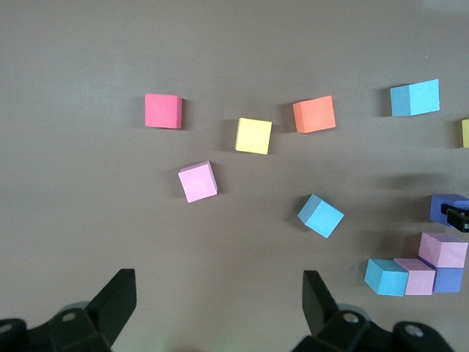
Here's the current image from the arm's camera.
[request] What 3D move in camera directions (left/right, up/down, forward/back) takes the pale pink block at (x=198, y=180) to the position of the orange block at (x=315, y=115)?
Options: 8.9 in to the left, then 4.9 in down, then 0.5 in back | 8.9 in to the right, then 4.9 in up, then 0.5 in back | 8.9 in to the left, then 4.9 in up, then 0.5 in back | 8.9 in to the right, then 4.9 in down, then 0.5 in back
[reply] 8.9 in to the right, then 4.9 in up, then 0.5 in back
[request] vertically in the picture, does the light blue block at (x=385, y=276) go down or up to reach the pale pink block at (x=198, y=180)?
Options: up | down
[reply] up
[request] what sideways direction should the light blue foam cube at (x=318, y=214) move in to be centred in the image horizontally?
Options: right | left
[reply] left
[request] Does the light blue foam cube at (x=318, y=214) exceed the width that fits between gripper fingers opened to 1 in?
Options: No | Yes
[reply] Yes
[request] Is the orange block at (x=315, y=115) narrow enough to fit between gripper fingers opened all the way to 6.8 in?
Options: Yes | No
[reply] Yes
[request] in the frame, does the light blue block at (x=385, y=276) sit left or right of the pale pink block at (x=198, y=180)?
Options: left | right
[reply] right
